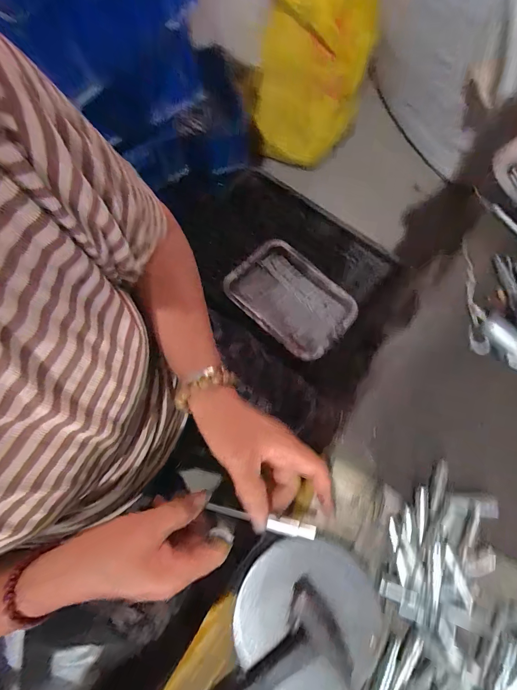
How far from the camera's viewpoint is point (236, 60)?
3.752 ft

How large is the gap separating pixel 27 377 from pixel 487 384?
0.433 m

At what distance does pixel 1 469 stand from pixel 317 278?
644mm

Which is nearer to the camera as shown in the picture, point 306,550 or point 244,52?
point 306,550

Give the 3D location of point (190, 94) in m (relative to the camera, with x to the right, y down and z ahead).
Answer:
(-0.131, -0.480, 0.649)

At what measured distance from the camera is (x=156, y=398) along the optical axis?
1.351ft

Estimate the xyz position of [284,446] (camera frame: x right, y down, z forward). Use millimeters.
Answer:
(24, 93, 311)

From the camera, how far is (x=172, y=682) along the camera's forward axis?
29.7cm

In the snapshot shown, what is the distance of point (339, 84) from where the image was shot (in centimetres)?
108.0

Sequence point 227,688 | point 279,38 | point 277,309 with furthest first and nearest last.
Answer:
point 279,38 → point 277,309 → point 227,688

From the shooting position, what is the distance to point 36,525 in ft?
0.938

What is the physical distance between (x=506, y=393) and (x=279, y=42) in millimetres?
1248

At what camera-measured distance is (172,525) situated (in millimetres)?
288

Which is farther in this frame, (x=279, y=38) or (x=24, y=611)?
(x=279, y=38)

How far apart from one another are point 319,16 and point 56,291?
1.199m

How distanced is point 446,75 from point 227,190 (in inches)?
28.28

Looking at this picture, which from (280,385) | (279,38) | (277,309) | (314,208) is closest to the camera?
(280,385)

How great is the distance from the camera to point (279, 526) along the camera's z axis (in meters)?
0.302

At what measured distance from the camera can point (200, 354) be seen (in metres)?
0.360

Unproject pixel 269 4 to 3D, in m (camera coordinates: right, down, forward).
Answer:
(0.032, -1.024, 1.019)

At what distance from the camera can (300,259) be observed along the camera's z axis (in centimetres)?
76.6

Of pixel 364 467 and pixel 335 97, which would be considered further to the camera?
pixel 335 97

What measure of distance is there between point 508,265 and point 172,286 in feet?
1.256
